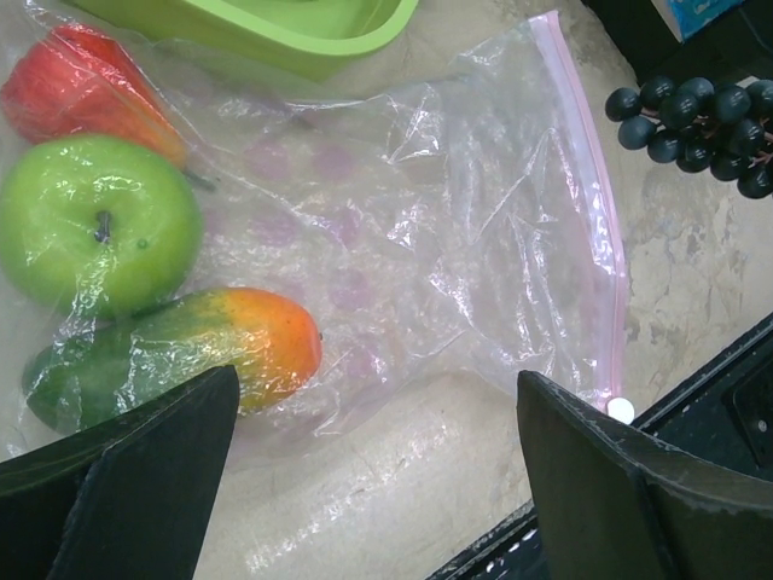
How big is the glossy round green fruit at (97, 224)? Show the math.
True size ≈ 7.2 cm
Endpoints: (65, 312), (128, 142)
Apparent size = √((128 - 65)² + (312 - 142)²) = 181 px
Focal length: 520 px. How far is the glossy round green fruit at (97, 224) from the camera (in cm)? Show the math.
Depth = focal length × true size / apparent size = 520 × 7.2 / 181 = 20.7 cm
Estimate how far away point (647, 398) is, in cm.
40.6
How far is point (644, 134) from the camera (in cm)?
27.9
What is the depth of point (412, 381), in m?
0.318
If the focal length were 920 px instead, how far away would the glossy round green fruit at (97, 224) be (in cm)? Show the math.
Depth = focal length × true size / apparent size = 920 × 7.2 / 181 = 36.6 cm
